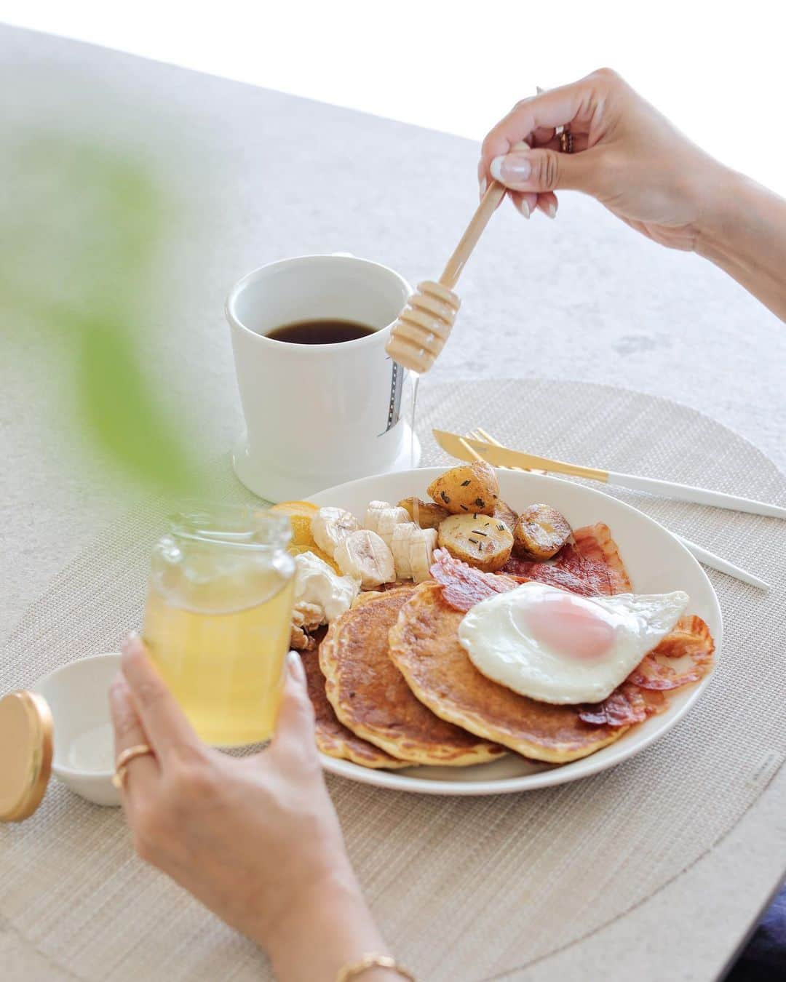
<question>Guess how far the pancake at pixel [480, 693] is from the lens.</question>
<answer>78.0 centimetres</answer>
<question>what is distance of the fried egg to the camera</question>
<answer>79.3 centimetres</answer>
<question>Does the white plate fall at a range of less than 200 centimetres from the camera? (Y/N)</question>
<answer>Y</answer>
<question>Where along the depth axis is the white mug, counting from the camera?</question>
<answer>93.1 centimetres</answer>
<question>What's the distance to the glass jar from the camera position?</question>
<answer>68.3 centimetres</answer>
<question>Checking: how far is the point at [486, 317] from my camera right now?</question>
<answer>124.2 centimetres</answer>
